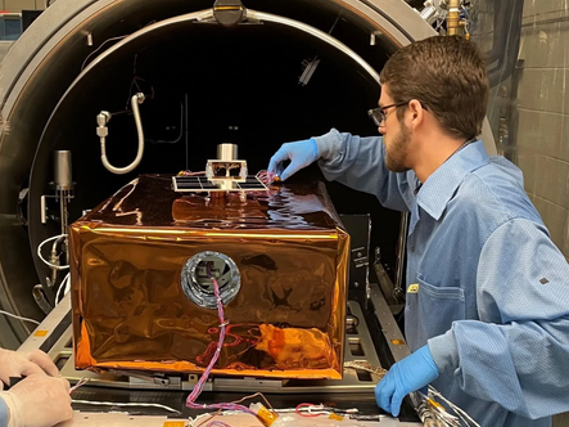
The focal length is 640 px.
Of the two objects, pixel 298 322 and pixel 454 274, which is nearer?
pixel 298 322

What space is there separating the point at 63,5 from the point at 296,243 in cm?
85

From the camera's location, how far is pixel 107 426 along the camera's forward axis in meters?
0.93

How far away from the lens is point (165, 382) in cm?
107

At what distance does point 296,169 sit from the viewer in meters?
1.60

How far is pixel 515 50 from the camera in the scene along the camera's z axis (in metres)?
1.85

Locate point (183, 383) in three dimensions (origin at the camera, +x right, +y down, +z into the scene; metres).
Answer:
(-0.17, 0.29, 1.08)

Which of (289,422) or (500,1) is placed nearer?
(289,422)

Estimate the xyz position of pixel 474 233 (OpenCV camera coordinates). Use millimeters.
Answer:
(344, 36, 1204)

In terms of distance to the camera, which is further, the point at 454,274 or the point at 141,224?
the point at 454,274

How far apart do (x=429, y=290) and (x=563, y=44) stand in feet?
2.92

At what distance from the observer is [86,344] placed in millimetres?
989

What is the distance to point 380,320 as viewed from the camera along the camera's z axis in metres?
1.49

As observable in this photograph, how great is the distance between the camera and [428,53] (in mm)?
1313

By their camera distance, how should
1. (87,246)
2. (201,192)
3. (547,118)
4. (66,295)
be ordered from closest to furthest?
(87,246)
(201,192)
(66,295)
(547,118)

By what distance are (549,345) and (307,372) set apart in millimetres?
373

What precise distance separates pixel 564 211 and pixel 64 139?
1412mm

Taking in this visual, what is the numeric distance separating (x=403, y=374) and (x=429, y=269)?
296mm

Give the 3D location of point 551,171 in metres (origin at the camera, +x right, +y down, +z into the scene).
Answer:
(0.74, -0.12, 1.85)

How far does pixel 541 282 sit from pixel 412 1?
4.78 ft

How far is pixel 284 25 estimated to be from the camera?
1496 millimetres

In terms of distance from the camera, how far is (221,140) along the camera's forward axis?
2.33m

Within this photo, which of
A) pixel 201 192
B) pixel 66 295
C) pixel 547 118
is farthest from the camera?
pixel 547 118
